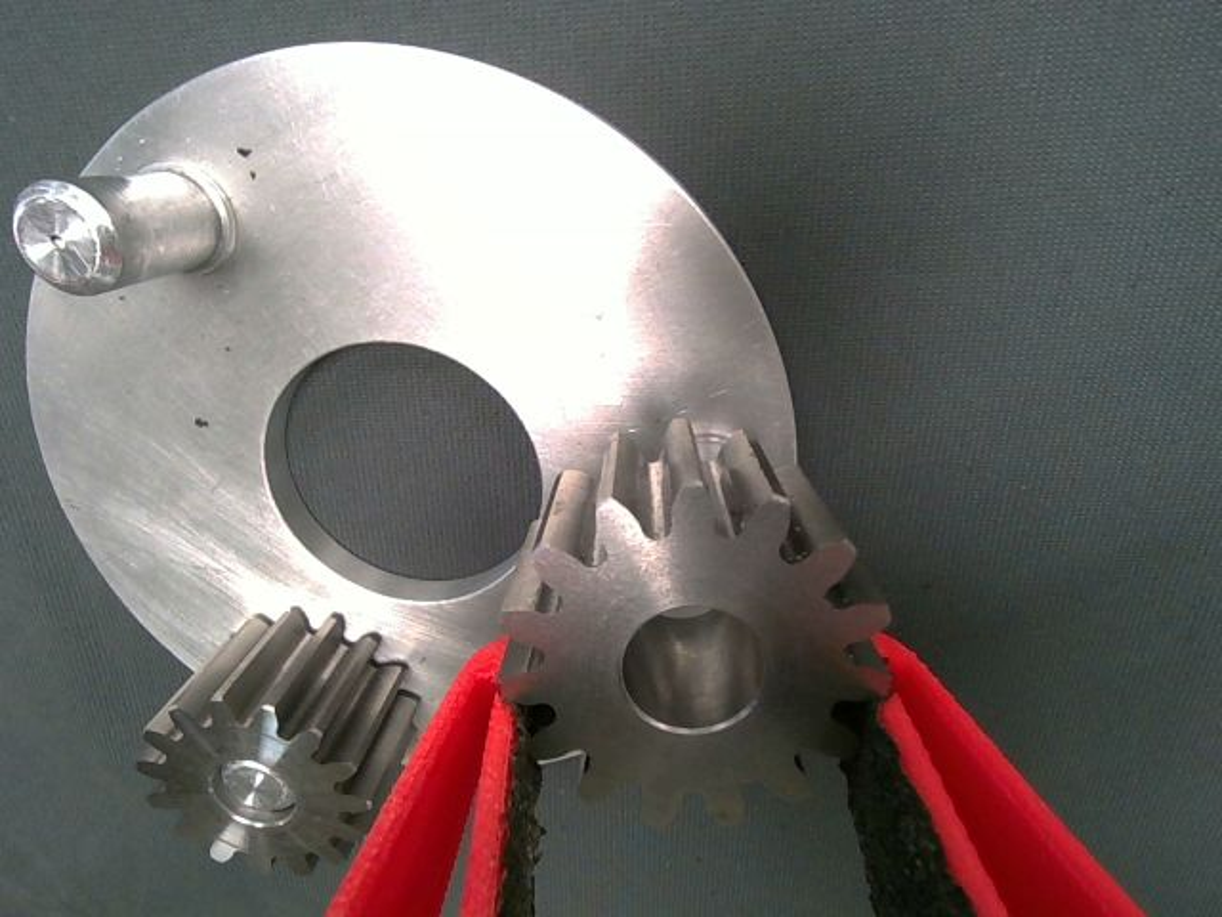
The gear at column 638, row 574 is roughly 3.9 cm across.
